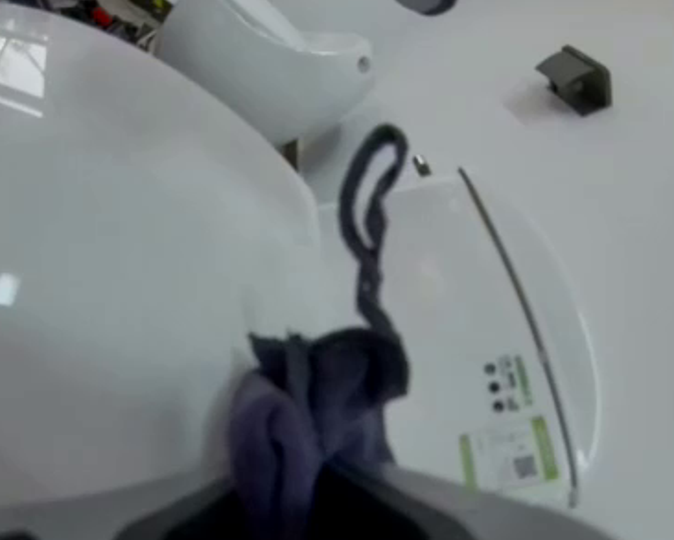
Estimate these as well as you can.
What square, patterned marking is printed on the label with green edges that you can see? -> A QR code
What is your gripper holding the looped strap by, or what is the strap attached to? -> A dark purplish-grey cloth
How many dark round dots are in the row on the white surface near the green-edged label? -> Three
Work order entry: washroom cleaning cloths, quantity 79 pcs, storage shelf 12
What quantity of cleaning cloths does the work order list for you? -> 79 pcs
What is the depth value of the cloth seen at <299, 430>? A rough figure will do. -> 84 mm
